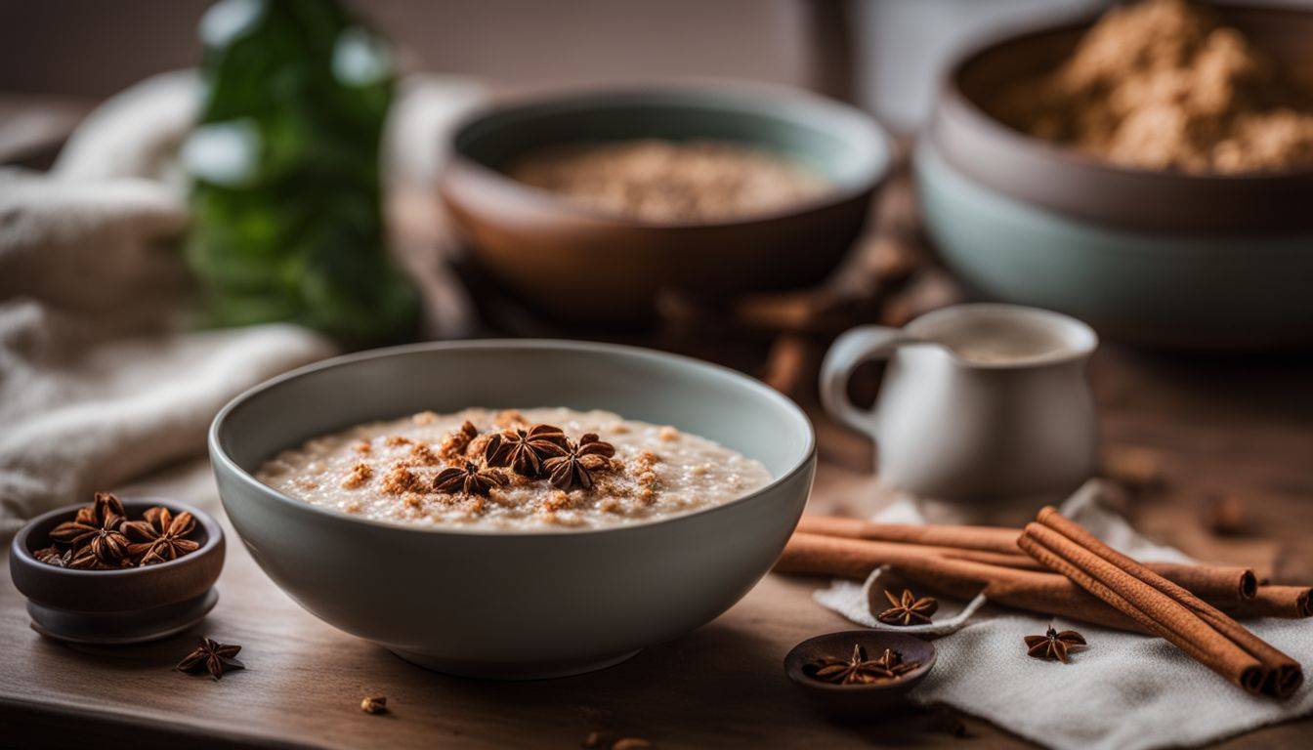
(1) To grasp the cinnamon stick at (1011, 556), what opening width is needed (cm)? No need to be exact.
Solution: About 1cm across.
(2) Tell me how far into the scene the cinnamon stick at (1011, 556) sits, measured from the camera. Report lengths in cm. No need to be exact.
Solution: About 66cm from the camera.
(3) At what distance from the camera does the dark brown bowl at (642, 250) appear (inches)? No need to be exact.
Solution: Roughly 32in from the viewpoint.
